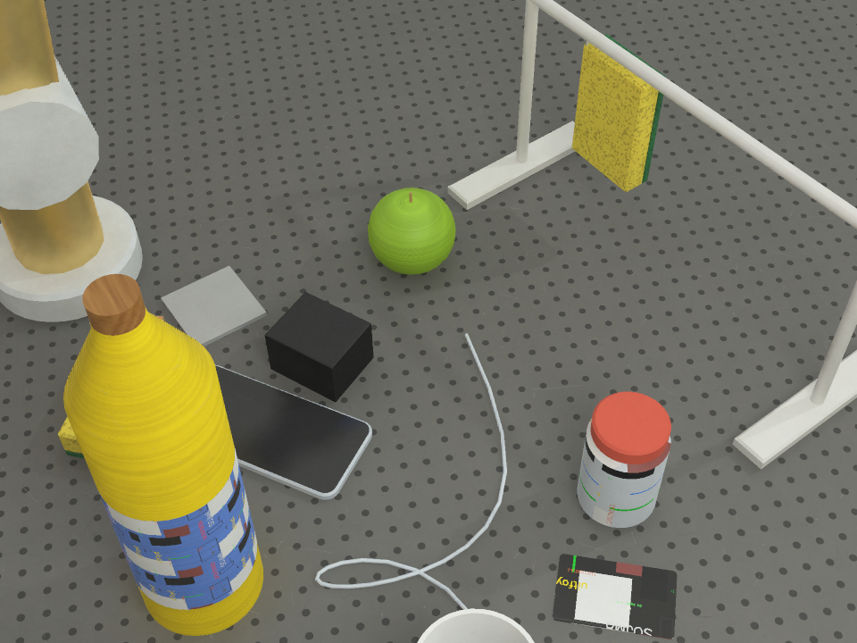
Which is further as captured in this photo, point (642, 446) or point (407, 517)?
point (407, 517)

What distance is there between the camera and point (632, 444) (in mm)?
799

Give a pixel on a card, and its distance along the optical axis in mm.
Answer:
(615, 596), 832 mm

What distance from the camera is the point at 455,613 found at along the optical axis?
2.363 ft

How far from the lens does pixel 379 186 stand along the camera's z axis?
1.12m

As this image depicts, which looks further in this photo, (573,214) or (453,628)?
(573,214)

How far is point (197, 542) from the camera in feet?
2.39

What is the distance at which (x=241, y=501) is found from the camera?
0.75 m

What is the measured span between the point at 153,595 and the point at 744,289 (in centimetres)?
57.0

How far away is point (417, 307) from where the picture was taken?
101.7 centimetres

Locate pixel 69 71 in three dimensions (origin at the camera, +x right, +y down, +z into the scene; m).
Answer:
(-0.387, -0.269, 1.243)

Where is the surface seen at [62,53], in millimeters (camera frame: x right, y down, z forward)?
(-401, -294, 1265)

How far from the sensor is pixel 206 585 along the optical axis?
0.77m

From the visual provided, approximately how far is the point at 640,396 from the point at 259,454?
30.0cm

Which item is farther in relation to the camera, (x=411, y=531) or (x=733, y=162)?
(x=733, y=162)

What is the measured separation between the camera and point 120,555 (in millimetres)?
858

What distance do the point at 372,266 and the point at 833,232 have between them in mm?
429

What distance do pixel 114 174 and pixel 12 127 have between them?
0.28 m
